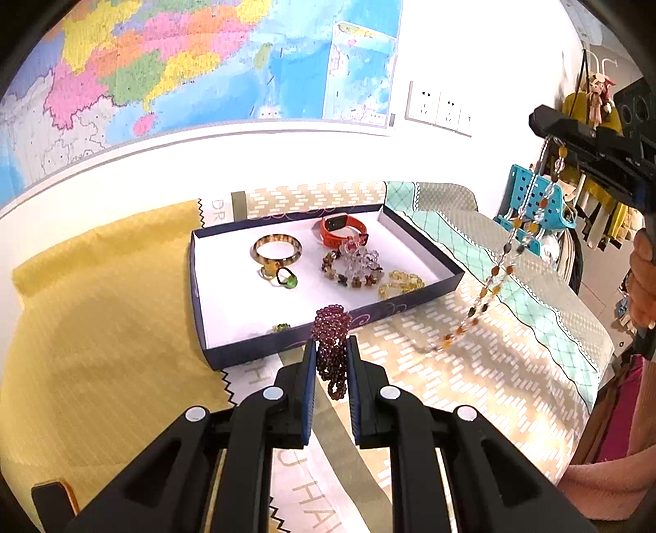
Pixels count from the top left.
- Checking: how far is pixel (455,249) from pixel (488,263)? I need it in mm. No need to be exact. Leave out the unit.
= 67
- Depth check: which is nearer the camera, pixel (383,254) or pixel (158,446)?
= pixel (158,446)
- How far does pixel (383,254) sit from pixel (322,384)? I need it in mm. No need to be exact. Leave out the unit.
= 204
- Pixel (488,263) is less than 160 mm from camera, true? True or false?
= False
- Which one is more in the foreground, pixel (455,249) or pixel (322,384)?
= pixel (322,384)
